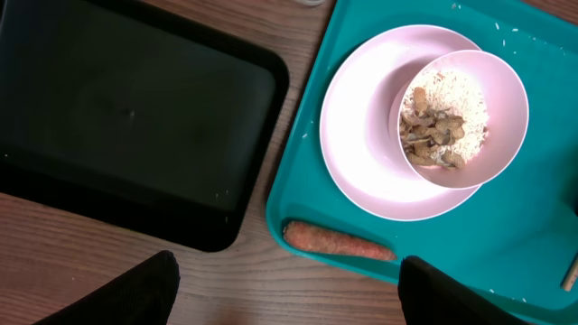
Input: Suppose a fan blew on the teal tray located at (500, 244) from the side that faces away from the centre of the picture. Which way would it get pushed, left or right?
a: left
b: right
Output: a: left
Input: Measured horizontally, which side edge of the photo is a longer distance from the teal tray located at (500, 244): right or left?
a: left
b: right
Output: a: left
